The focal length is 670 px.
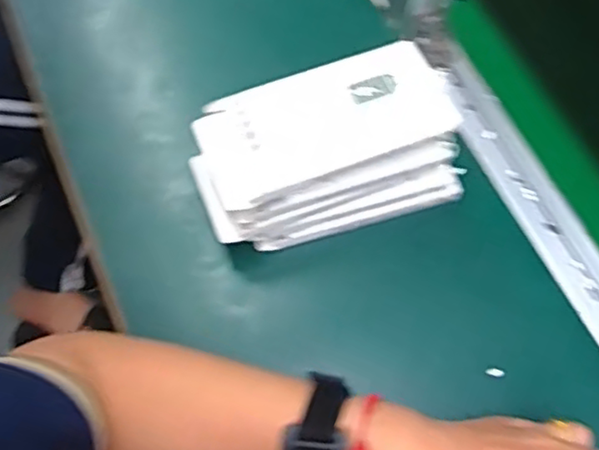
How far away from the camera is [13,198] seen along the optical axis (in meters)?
1.16

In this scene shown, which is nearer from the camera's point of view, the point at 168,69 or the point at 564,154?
the point at 564,154

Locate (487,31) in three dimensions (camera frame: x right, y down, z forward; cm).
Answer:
(16.9, -17.4, 59.2)

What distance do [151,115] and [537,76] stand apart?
1.229ft

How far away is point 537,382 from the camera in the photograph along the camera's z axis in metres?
0.48

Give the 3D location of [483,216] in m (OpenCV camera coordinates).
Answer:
(0.139, -0.006, 0.500)

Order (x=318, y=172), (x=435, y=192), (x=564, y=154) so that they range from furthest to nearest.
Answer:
(x=564, y=154) → (x=435, y=192) → (x=318, y=172)

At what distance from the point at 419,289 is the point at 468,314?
0.04 metres

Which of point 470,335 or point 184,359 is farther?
point 470,335

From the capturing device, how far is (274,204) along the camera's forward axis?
1.433 feet

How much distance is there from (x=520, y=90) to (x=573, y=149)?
2.80 inches

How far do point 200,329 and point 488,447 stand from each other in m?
0.26

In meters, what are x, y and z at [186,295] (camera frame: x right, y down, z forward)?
(-0.091, 0.056, 0.536)

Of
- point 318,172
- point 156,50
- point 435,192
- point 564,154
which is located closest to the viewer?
point 318,172

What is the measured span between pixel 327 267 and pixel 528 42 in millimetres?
316

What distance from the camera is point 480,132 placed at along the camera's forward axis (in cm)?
53.5

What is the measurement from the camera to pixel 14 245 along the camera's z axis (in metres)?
1.16

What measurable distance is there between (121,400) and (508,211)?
30.5 centimetres

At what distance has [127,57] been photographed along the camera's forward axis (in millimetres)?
589

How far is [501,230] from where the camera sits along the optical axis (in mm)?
496

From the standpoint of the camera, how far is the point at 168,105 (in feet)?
1.95

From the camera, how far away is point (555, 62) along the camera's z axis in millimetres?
637

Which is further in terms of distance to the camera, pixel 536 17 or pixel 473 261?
pixel 536 17
